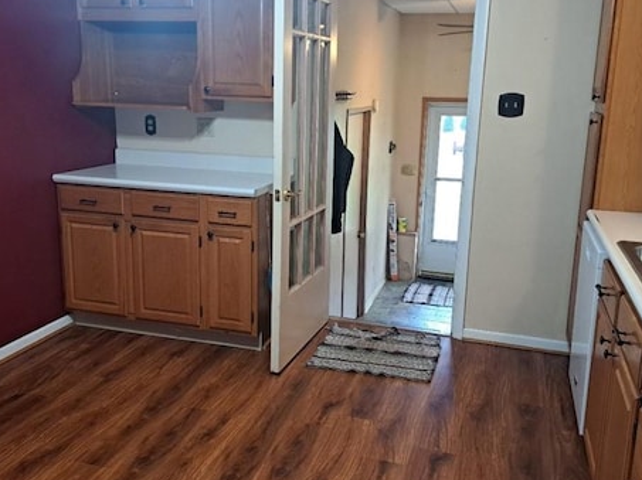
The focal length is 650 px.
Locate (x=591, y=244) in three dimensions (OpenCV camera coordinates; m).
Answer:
(1.10, 0.02, 2.62)

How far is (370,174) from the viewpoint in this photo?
5952 millimetres

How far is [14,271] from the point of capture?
332 centimetres

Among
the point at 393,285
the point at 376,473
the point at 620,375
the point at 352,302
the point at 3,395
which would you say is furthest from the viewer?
the point at 393,285

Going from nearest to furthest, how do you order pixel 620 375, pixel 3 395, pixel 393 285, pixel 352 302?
pixel 620 375 < pixel 3 395 < pixel 352 302 < pixel 393 285

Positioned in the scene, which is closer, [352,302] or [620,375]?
[620,375]

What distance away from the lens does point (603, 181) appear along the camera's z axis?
2814mm

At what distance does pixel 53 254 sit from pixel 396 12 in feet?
14.6

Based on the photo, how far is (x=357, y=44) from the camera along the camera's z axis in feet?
16.3

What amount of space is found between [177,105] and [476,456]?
92.2 inches

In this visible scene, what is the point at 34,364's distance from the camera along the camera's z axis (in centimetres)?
328

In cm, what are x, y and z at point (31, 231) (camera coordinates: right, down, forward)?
(-153, -5, 341)

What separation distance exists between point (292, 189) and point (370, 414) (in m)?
1.15

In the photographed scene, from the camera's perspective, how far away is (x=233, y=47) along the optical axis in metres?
3.26

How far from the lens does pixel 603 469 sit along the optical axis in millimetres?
2047

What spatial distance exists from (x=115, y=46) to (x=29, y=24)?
654mm

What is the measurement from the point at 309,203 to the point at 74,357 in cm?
147

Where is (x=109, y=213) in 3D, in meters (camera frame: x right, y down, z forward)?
(-1.14, -0.15, 3.48)

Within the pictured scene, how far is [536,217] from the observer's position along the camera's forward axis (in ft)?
11.4

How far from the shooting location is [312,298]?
3629mm

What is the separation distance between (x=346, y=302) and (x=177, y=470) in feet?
11.2

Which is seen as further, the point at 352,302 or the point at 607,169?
the point at 352,302

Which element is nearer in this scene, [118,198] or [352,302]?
[118,198]
